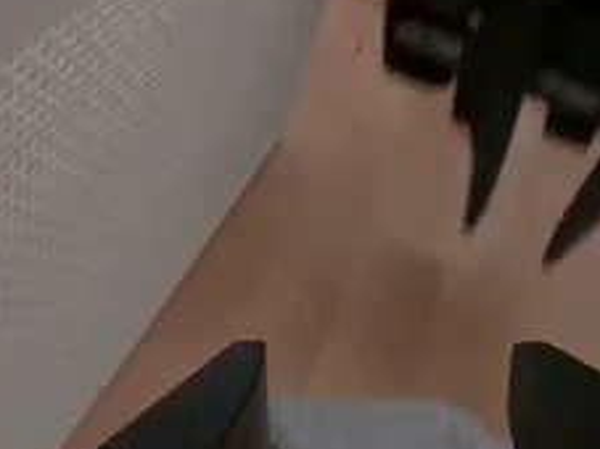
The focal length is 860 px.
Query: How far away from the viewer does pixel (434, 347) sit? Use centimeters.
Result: That's 37.4cm.
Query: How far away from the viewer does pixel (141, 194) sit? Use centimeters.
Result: That's 25.6cm.
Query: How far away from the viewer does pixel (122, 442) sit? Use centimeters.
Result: That's 7.7cm.
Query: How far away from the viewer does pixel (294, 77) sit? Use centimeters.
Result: That's 41.2cm.
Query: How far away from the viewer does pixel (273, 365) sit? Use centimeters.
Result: That's 34.9cm.
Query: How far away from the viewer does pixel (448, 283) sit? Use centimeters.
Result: That's 40.8cm.
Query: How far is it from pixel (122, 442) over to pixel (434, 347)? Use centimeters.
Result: approx 30.9cm
